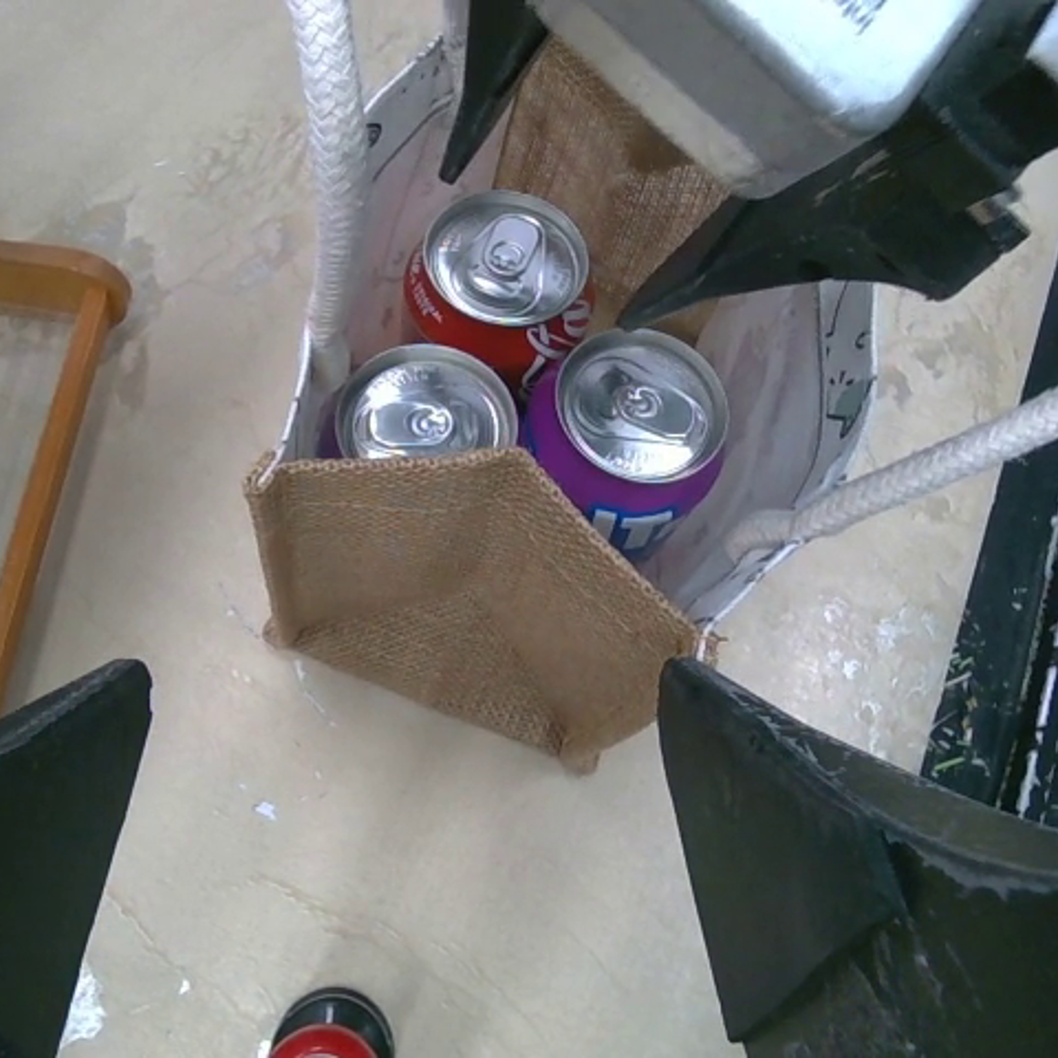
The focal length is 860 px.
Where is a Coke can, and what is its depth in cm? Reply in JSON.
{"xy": [499, 270], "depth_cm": 27.6}
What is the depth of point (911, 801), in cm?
8.4
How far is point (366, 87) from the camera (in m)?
0.46
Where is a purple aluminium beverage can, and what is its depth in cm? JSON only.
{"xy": [627, 424], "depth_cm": 26.1}
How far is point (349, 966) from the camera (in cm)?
30.4
